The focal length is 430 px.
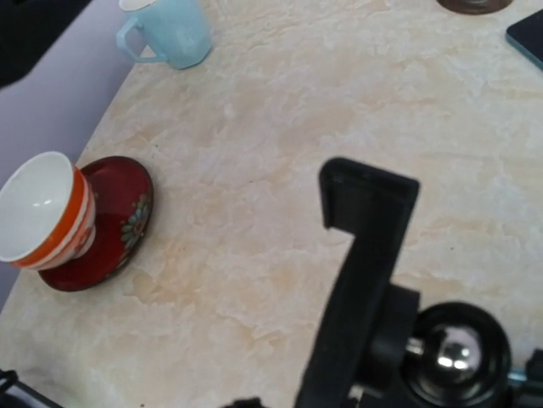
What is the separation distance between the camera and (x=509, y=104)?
0.354 meters

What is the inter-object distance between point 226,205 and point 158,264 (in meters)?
0.085

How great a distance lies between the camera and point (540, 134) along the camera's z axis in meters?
0.329

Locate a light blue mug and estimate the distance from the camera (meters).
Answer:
(175, 30), 0.477 meters

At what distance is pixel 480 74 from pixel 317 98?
163 millimetres

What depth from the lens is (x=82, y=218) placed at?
37.7 centimetres

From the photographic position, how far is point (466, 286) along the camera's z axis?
0.294m

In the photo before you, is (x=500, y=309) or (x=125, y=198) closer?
(x=500, y=309)

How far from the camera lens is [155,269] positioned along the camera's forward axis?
395 mm

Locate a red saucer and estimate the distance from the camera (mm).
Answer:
(114, 223), 436 mm

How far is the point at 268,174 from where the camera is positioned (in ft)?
1.332

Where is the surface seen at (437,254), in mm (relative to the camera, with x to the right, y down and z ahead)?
(128, 38, 313)

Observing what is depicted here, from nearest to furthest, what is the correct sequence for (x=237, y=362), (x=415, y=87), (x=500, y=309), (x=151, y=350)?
(x=500, y=309), (x=237, y=362), (x=151, y=350), (x=415, y=87)

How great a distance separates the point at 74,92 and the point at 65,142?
71mm

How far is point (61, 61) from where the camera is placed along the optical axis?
53.4 cm

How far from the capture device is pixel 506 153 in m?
0.333

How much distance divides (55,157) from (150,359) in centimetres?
21.4

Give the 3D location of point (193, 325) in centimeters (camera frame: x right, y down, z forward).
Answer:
(-6.1, 10.2, 35.3)

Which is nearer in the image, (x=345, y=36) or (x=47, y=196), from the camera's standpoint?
(x=47, y=196)
